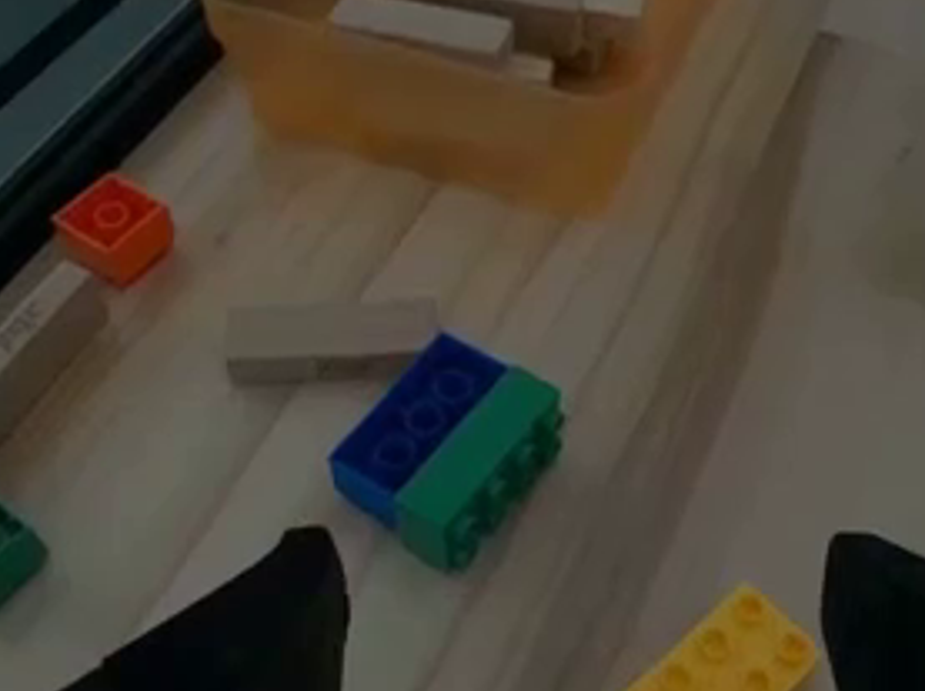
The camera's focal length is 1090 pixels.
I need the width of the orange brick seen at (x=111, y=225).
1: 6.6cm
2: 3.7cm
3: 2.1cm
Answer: 2
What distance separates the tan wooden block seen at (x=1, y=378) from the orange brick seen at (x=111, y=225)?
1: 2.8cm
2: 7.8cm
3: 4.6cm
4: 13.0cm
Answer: 2
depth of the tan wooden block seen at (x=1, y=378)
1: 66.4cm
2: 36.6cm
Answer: 2
